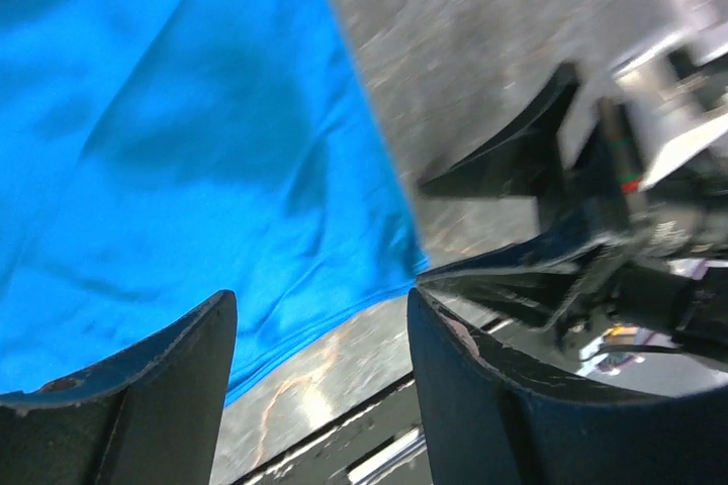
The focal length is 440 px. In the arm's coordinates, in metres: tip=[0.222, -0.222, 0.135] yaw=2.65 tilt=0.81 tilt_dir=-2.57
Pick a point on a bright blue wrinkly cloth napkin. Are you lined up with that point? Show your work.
Bright blue wrinkly cloth napkin: pixel (141, 166)
Where the gripper would land if lowered vertically: (223, 239)
Offset right in the picture ≈ -0.043 m
Offset up in the picture ≈ 0.044 m
Picture right, in the arm's axes = (cos(yaw), sin(yaw)) = (cos(2.65), sin(2.65)) = (-0.882, 0.472)
Picture up, in the arm's axes = (-sin(yaw), cos(yaw)) = (-0.472, -0.882)
Move = offset right · picture right + offset up · picture up = -0.043 · (-0.882, 0.472) + 0.044 · (-0.472, -0.882) = (0.017, -0.059) m
New position = tip + move = (0.222, -0.222) + (0.017, -0.059) = (0.239, -0.281) m
Distance to move = √(0.017² + (-0.059)²) = 0.061 m
Lined up (within 0.02 m)? 0.061 ≥ 0.02, so no
